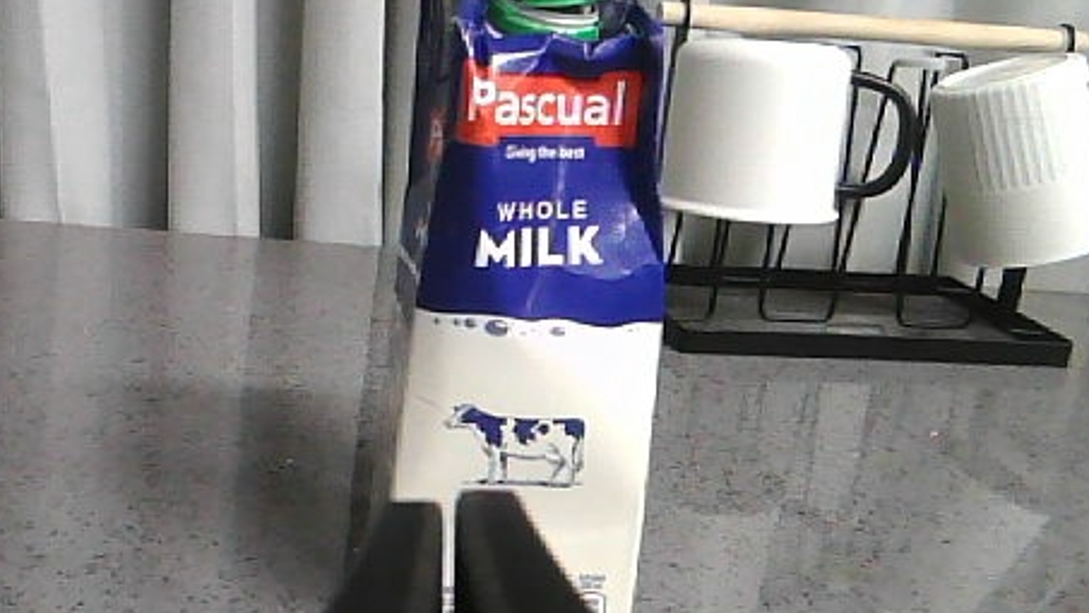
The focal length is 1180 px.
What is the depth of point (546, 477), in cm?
32.0
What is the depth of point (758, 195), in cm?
58.4
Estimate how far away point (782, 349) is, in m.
0.636
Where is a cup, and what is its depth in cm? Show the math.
Location: (1027, 181)
Endpoints: (1041, 57), (1064, 258)
Apparent span = sqrt((1064 - 1041)^2 + (258 - 57)^2) = 202 px
Physical span ≈ 10.3 cm
Distance = focal length * physical span / apparent span = 1180 * 10.3 / 202 = 60.2 cm
